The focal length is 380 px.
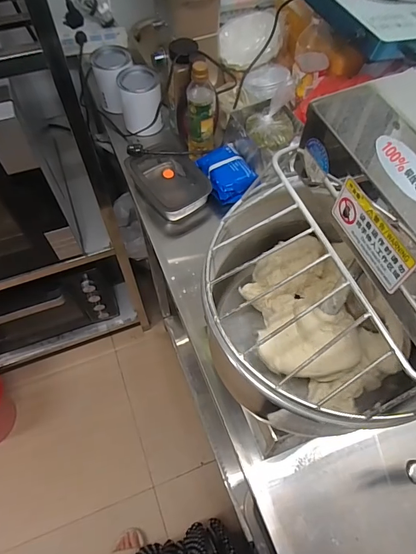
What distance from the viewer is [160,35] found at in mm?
918

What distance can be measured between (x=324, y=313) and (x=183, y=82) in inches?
24.69

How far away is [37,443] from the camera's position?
1.373m

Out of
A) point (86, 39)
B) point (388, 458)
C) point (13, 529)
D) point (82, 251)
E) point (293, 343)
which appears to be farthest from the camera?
point (13, 529)

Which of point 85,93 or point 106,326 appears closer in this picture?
point 85,93

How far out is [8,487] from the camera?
4.281ft

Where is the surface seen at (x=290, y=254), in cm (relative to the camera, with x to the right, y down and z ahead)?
(12.0, -3.3, 56.0)

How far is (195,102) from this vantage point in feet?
2.557

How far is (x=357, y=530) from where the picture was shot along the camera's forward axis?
22.12 inches

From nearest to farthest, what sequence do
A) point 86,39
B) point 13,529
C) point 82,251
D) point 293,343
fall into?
point 293,343, point 82,251, point 86,39, point 13,529

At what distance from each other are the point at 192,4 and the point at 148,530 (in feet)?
4.792

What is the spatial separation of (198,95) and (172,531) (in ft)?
4.142

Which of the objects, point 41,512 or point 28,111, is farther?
point 41,512

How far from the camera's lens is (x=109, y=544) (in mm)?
1192

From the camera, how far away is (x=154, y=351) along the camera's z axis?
1.464m

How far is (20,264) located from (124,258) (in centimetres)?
28.8

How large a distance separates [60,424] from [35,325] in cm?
38.8

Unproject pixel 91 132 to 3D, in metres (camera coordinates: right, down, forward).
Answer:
(-0.380, -0.473, 1.251)

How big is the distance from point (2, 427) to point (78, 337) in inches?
15.98

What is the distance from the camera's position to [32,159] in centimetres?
72.7

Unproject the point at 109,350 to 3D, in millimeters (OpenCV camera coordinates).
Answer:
(-382, 286, 1487)

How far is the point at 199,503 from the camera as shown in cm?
124.9

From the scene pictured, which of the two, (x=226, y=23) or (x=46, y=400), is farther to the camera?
(x=46, y=400)
